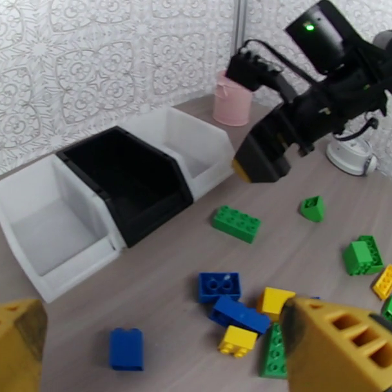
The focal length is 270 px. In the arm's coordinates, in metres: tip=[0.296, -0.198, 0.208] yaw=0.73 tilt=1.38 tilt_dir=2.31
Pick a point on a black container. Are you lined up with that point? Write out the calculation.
Black container: at (158, 213)
Spot straight below the gripper: (160, 388)
Error right in the image: about -0.002 m
Error up in the image: about 0.214 m
Image right, in the arm's axes = (cos(yaw), sin(yaw)) = (cos(0.73), sin(0.73)) = (0.745, 0.667)
Image up, in the arm's axes = (-sin(yaw), cos(yaw)) = (-0.667, 0.745)
Move = error right * image right + error up * image up = -0.002 * (0.745, 0.667) + 0.214 * (-0.667, 0.745) = (-0.144, 0.158) m
Target = tip + move = (0.296, -0.198) + (-0.144, 0.158) = (0.152, -0.040) m
Length of the move = sqrt((-0.144)^2 + 0.158^2) = 0.214 m
Lined up (within 0.02 m)? 0.214 >= 0.02, so no
